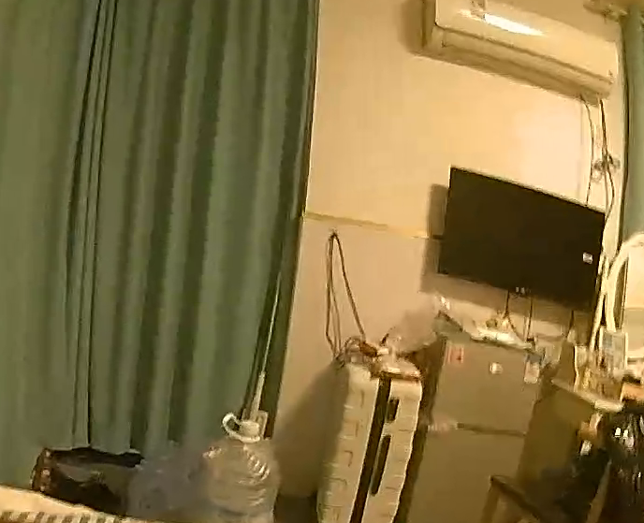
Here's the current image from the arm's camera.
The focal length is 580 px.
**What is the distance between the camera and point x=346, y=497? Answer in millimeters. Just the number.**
1888

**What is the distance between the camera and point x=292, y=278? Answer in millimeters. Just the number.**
2333

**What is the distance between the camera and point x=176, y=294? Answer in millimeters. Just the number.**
2321

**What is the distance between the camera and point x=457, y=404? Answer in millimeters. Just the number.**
1934

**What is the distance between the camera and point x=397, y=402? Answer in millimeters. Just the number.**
1883

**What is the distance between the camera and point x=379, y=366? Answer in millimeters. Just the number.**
1961

